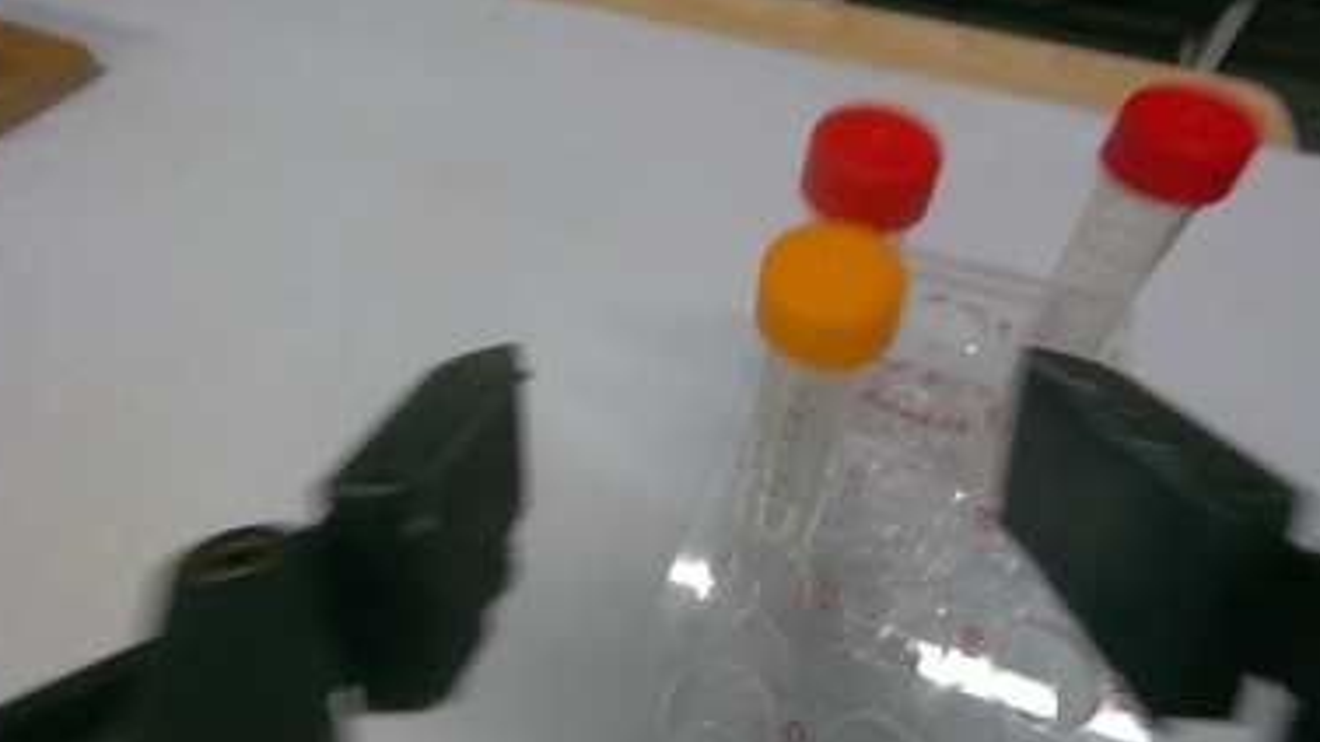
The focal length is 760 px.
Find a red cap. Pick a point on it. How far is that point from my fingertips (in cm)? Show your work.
Where the fingertips would meet: at (748, 400), depth ≈ 11.2 cm
Red cap: at (873, 162), depth ≈ 11.3 cm
Ahead = object depth − fingertip depth = 11.3 − 11.2 = 0.1 cm
Right of the fingertips ≈ 1.9 cm
Down from the fingertips ≈ -3.5 cm
Total distance = √(ahead² + right² + down²) = √(0.1² + 1.9² + (-3.5)²) = 4.0 cm
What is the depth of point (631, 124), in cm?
33.2
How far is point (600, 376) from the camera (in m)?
0.245
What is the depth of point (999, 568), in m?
0.197
